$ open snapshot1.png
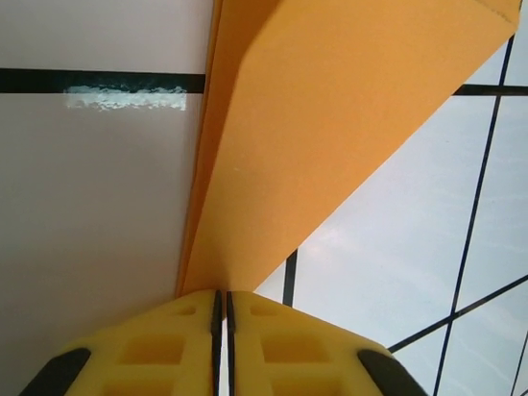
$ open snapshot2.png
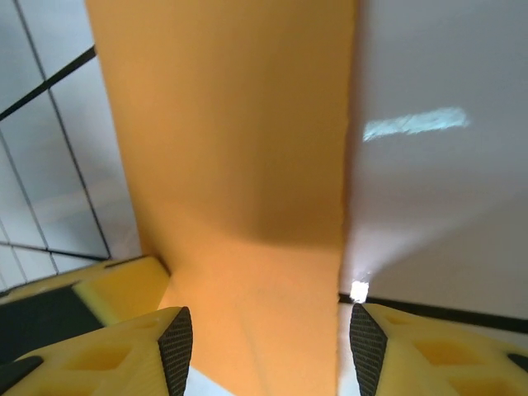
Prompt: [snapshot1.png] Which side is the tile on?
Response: right

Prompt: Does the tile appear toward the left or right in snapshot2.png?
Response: left

